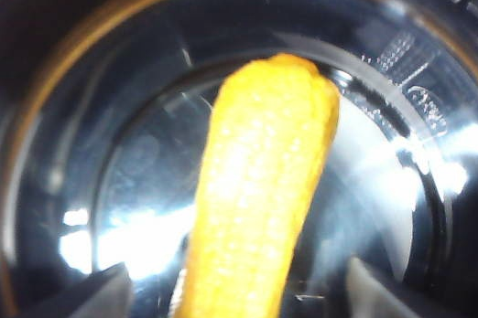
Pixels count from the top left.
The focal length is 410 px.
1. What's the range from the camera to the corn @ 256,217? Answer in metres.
0.112
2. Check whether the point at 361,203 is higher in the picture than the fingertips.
yes
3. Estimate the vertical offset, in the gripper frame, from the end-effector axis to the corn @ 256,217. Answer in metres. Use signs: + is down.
-0.024
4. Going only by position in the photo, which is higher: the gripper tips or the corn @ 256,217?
the corn @ 256,217
